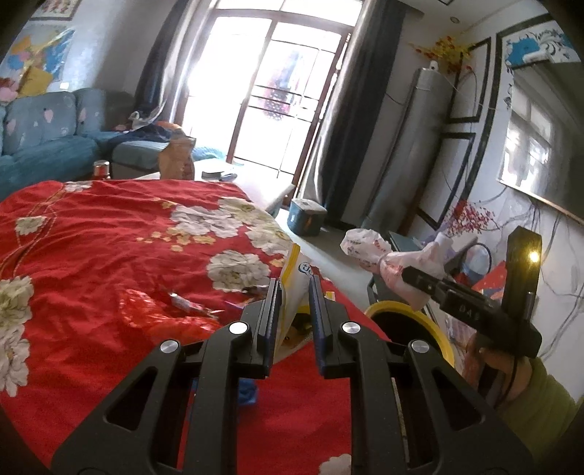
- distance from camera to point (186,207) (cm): 50.9
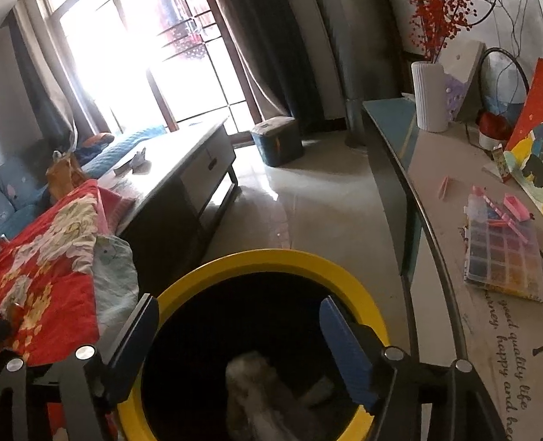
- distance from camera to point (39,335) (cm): 19.5
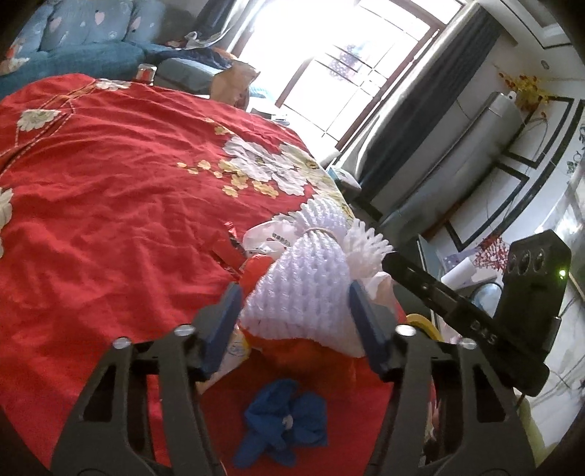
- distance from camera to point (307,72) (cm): 190.4
